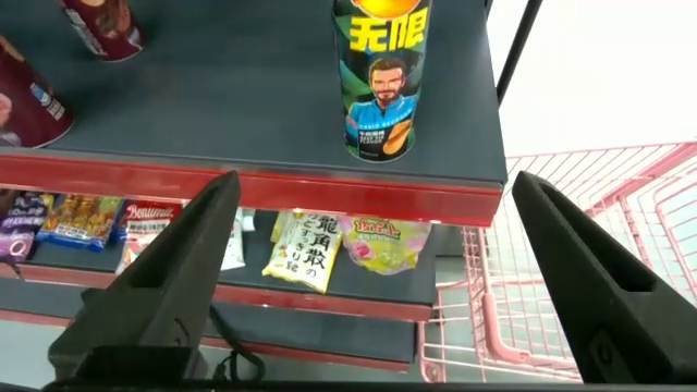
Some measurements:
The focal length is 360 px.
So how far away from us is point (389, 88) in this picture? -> 0.242m
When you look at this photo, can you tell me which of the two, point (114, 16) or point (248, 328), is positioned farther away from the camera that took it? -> point (248, 328)
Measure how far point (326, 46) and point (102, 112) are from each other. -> 0.253m
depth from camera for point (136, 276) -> 0.079m
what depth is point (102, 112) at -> 0.378m
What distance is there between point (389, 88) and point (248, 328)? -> 0.973m
